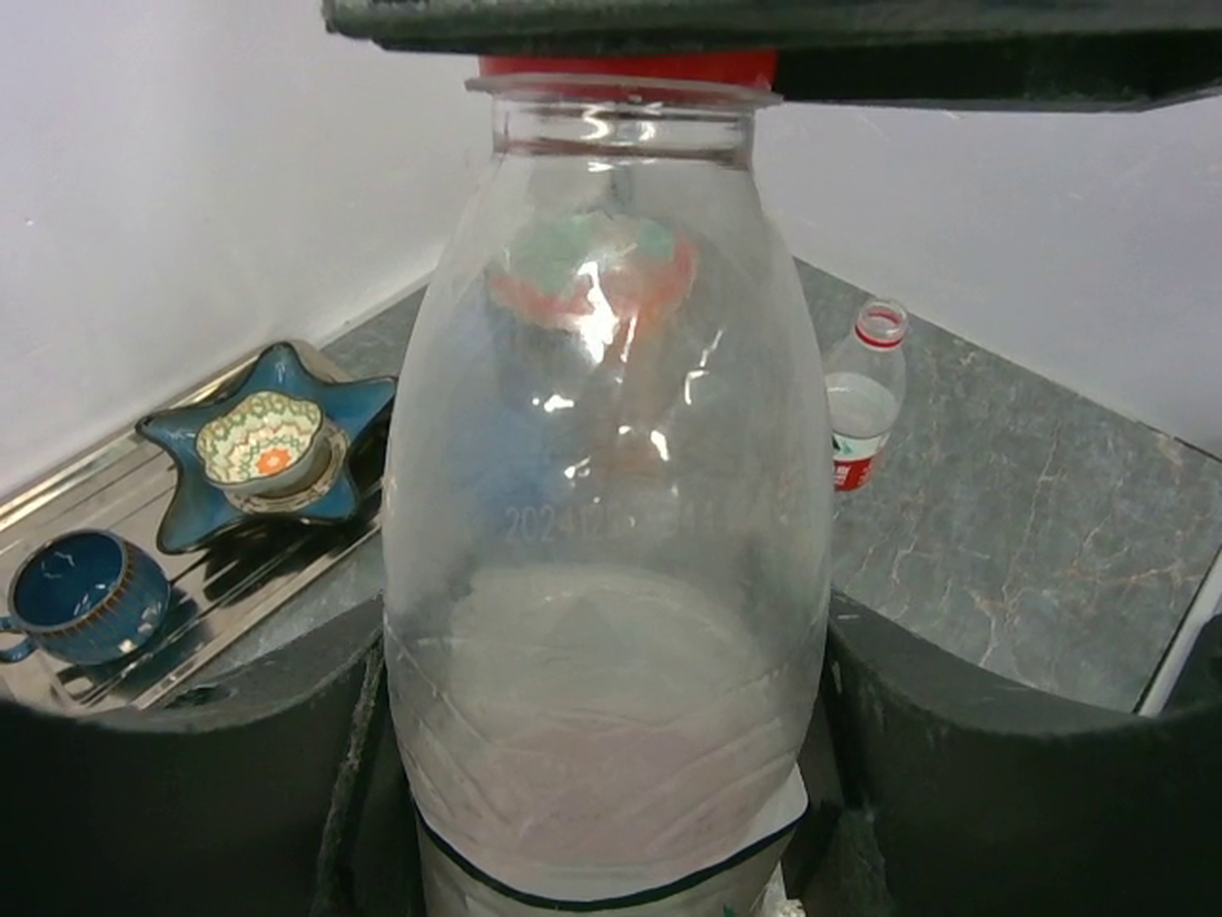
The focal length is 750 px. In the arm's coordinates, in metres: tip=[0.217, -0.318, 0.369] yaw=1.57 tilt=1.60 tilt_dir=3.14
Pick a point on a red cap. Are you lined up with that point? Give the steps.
Red cap: at (739, 67)
Where the gripper would land, going straight down: (643, 912)
Error right in the image ~ 0.017 m
Error up in the image ~ -0.010 m (measured in the arm's xy plane; from this camera angle, the point appears above the landing spot)
Image right, in the arm's axes = (cos(yaw), sin(yaw)) = (cos(1.57), sin(1.57)) = (0.001, 1.000)
Image up, in the arm's axes = (-sin(yaw), cos(yaw)) = (-1.000, 0.001)
Move = error right * image right + error up * image up = 0.017 * (0.001, 1.000) + (-0.010) * (-1.000, 0.001) = (0.010, 0.017) m
Goal = tip + move = (0.217, -0.318) + (0.010, 0.017) = (0.227, -0.301) m
Distance to move = sqrt(0.010**2 + 0.017**2) = 0.01972 m
Lined up (within 0.02 m)? 0.01972 < 0.02, so yes
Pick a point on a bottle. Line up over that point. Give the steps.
Bottle: at (867, 371)
Where the gripper would land, going straight down: (643, 912)
Error right in the image ~ 0.155 m
Error up in the image ~ 0.279 m
Image right, in the arm's axes = (cos(yaw), sin(yaw)) = (cos(1.57), sin(1.57)) = (0.001, 1.000)
Image up, in the arm's axes = (-sin(yaw), cos(yaw)) = (-1.000, 0.001)
Move = error right * image right + error up * image up = 0.155 * (0.001, 1.000) + 0.279 * (-1.000, 0.001) = (-0.279, 0.155) m
Goal = tip + move = (0.217, -0.318) + (-0.279, 0.155) = (-0.062, -0.163) m
Distance to move = sqrt((-0.279)**2 + 0.155**2) = 0.319 m
Lined up before the move (within 0.02 m)? 0.319 >= 0.02, so no
